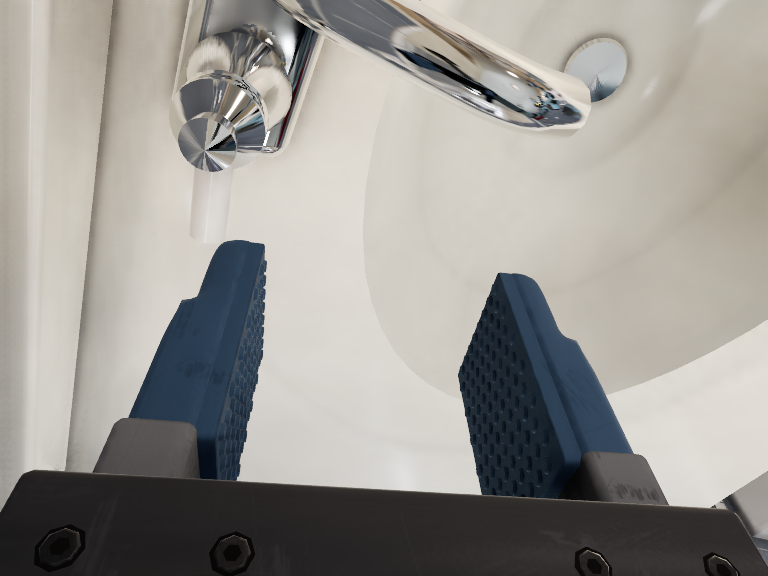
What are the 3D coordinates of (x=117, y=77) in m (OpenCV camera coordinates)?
(-0.114, -0.090, 0.218)

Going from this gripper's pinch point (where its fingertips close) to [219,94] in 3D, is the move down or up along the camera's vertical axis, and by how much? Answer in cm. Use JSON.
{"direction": "up", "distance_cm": 7.0}

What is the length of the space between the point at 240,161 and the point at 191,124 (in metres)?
0.025

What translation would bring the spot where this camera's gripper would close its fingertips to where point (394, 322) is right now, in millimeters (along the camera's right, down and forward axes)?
(10, 16, 205)

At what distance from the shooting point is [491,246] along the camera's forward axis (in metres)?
0.405

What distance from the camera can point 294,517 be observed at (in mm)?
61

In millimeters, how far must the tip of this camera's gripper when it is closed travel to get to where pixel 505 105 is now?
78

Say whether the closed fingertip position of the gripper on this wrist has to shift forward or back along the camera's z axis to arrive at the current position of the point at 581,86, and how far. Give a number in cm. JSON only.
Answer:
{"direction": "forward", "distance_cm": 4.0}

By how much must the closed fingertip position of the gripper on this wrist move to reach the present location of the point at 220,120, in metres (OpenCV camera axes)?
(-0.049, -0.060, 0.029)

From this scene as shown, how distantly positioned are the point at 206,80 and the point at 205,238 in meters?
0.057

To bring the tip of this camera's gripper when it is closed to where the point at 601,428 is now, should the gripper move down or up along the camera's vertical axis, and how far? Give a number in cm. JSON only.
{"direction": "down", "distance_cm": 1.7}

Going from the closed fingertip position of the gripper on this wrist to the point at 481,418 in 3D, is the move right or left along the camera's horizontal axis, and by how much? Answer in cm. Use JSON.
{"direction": "right", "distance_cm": 2.6}

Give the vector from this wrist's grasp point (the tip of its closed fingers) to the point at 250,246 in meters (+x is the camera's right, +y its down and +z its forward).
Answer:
(-0.027, -0.016, -0.018)

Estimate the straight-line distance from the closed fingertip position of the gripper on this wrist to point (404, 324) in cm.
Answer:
21.5

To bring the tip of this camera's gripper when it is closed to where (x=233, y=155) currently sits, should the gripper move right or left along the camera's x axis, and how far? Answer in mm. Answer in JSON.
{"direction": "left", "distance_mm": 46}

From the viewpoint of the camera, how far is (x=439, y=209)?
1.225ft

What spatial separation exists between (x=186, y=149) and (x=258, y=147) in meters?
0.026

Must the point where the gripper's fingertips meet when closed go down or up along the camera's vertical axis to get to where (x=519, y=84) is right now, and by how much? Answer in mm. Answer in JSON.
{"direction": "up", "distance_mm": 68}

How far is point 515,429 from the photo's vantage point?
0.334 ft

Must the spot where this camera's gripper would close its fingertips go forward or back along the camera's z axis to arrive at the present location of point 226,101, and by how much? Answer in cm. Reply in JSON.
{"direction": "forward", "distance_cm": 3.4}
